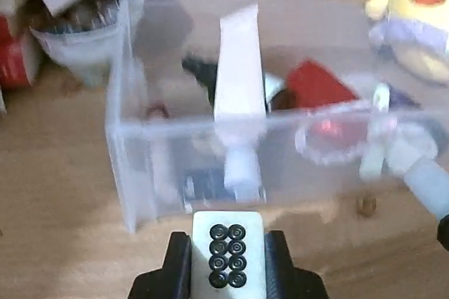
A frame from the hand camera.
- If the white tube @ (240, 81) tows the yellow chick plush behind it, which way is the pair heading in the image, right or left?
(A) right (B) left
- (B) left
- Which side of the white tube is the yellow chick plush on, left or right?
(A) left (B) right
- (B) right
